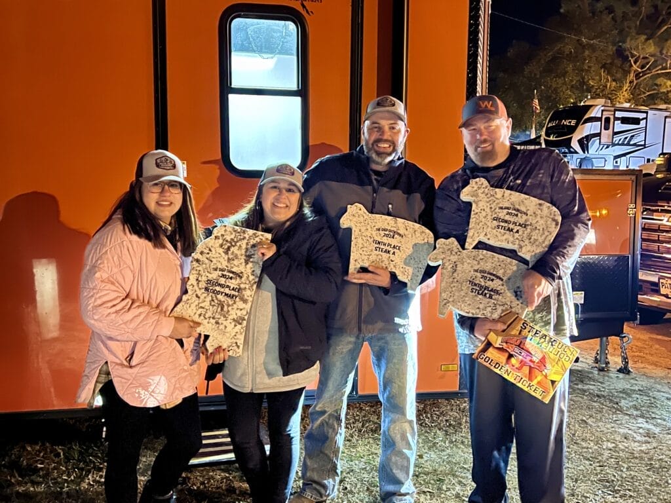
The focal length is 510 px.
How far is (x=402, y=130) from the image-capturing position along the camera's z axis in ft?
8.79

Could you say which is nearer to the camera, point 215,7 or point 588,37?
point 215,7

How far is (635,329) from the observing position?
729 cm

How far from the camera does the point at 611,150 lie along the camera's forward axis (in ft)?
26.8

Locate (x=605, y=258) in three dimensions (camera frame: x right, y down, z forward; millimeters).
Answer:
(2634, 67, 5004)

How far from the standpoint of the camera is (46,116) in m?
3.15

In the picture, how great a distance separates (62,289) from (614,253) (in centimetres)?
484

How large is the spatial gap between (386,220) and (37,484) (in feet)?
8.48

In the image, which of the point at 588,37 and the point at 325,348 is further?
the point at 588,37

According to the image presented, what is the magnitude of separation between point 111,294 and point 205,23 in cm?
199

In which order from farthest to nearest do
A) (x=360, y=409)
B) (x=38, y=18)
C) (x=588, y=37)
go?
(x=588, y=37) > (x=360, y=409) > (x=38, y=18)

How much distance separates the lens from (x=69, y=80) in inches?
124

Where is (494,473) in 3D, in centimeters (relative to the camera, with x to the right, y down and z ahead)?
(79, 110, 254)

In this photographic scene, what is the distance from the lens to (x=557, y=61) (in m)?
17.8

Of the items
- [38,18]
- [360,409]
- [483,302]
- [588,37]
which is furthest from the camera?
[588,37]

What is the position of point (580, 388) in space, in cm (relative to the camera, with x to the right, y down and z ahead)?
(224, 125, 468)

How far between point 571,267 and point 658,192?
612cm

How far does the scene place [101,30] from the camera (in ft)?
10.3

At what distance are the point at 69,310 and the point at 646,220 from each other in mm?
7372

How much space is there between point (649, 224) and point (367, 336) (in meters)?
6.25

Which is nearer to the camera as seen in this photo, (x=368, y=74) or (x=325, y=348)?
(x=325, y=348)

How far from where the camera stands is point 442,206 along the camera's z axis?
8.39 feet

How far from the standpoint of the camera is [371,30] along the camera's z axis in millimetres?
3420
